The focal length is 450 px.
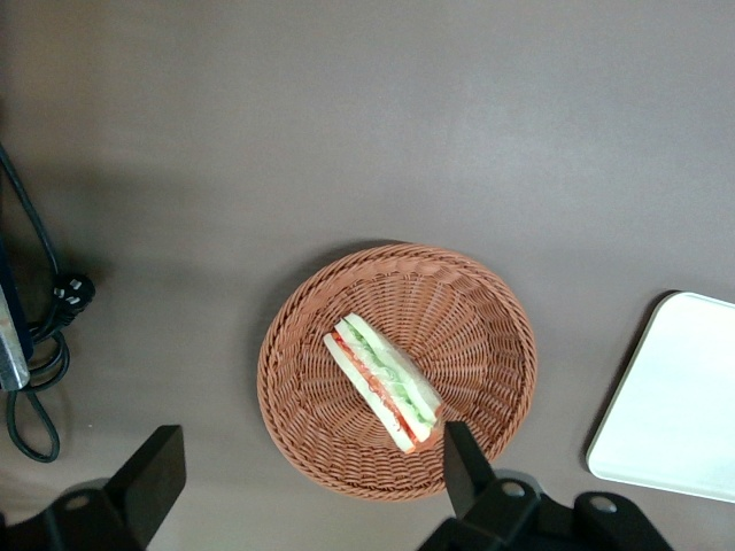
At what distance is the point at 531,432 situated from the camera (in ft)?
1.842

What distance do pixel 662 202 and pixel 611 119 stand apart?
0.372 feet

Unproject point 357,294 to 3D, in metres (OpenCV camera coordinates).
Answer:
(-0.014, 0.014, 0.475)

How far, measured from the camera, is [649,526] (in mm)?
93

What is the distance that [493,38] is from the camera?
1.404 ft

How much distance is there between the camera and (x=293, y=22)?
1.334 feet

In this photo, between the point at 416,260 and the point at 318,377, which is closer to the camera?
the point at 416,260

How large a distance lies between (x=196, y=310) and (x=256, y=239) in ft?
0.332

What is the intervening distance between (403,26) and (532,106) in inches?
5.91

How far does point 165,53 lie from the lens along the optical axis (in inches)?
15.87

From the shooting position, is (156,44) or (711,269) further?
(711,269)

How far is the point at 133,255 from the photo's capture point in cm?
45.0

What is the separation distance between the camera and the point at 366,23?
1.356 feet

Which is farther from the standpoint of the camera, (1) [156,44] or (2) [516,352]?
(2) [516,352]

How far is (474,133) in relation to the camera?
451 mm

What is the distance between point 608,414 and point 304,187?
1.516 ft

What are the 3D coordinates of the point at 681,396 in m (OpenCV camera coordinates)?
(0.398, 0.148, 0.566)

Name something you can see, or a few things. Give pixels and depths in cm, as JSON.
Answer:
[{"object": "round reddish-brown wicker basket", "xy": [482, 323], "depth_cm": 50.0}, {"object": "flat cream-beige plastic tray", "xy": [672, 402], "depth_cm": 56.7}]
